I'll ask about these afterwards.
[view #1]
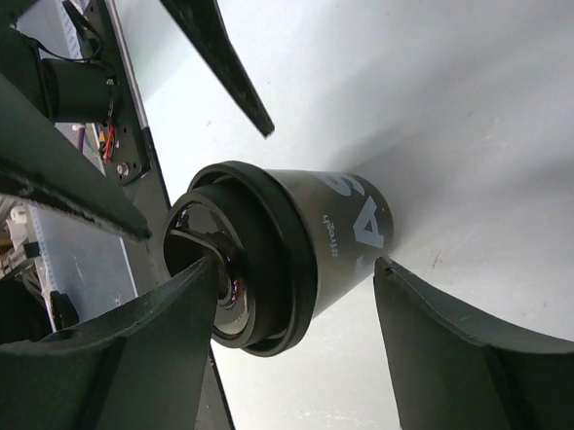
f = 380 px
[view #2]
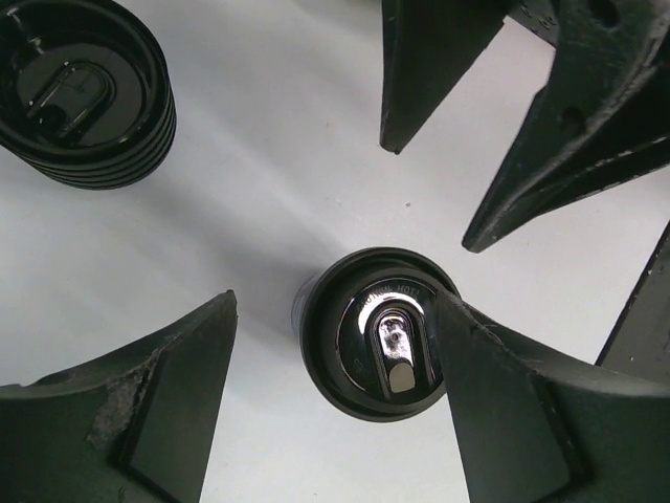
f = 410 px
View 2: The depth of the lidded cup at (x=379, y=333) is 19.6 cm.
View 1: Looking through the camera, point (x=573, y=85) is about 15.7 cm away.
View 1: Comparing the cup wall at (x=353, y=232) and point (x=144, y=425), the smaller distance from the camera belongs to point (x=144, y=425).
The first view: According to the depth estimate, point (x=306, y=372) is 29.5 cm from the camera.
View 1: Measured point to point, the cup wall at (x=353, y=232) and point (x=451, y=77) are 9.5 cm apart.
